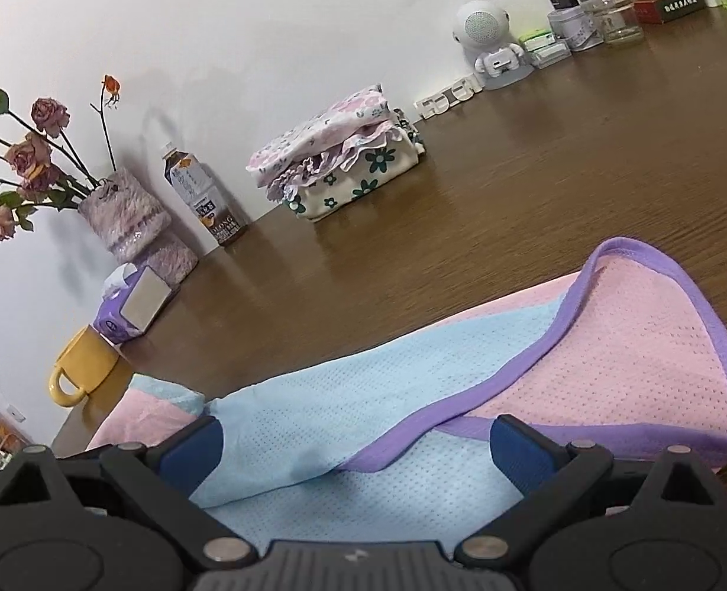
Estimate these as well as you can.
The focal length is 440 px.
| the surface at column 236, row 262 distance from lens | 62.1 centimeters |
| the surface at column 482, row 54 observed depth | 56.8 centimeters |
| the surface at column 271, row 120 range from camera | 69.4 centimeters |
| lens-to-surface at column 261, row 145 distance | 71.8 centimeters |
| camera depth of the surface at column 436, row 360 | 21.5 centimeters |
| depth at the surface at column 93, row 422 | 49.3 centimeters |
